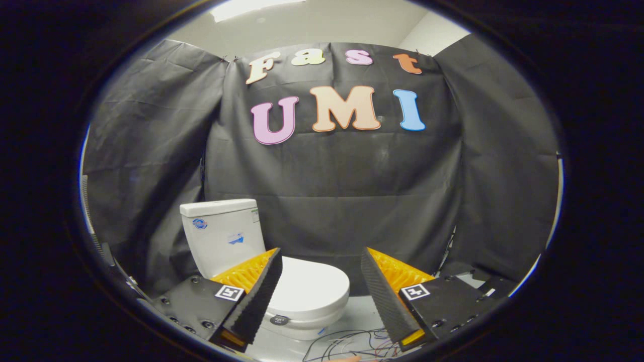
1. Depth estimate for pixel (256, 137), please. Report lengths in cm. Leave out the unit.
82.1
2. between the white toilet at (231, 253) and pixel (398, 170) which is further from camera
pixel (398, 170)
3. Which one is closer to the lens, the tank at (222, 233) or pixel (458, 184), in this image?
tank at (222, 233)
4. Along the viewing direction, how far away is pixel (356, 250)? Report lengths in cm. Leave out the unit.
82.1
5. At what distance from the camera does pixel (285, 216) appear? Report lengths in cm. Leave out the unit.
83.5
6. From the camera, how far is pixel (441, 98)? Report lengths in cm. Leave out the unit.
68.3
